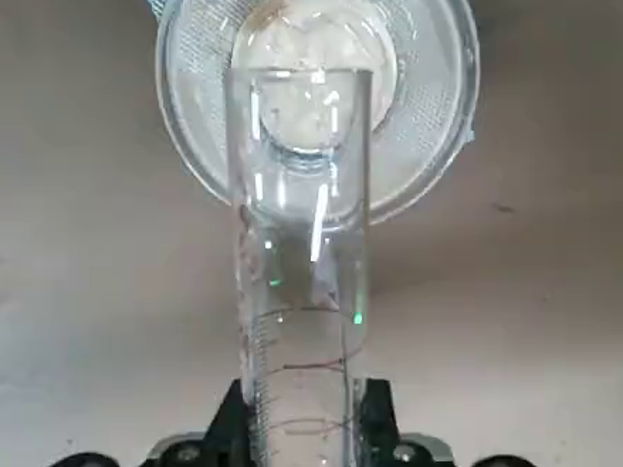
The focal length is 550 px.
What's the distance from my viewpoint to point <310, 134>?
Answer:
The depth is 5.0 inches.
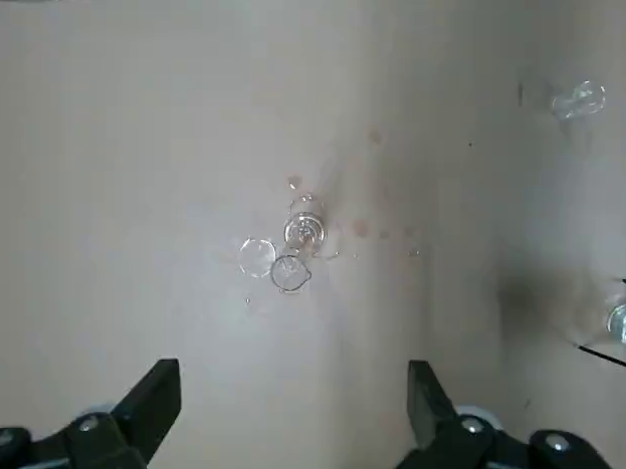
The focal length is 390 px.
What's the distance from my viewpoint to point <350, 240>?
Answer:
The depth is 21.7 inches.
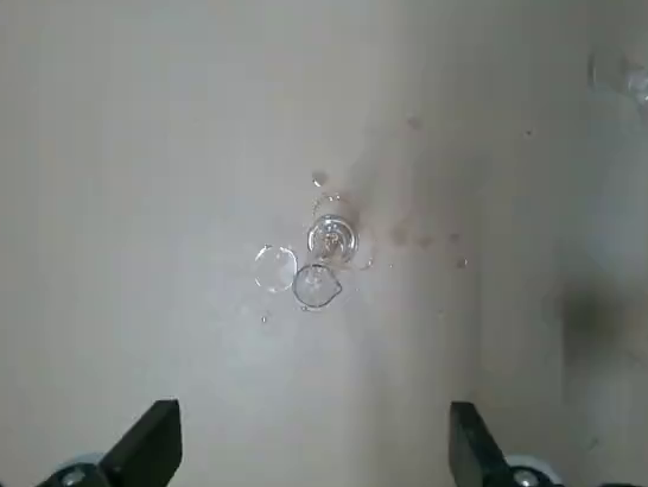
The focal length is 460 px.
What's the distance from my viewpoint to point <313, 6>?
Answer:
The depth is 20.2 inches.
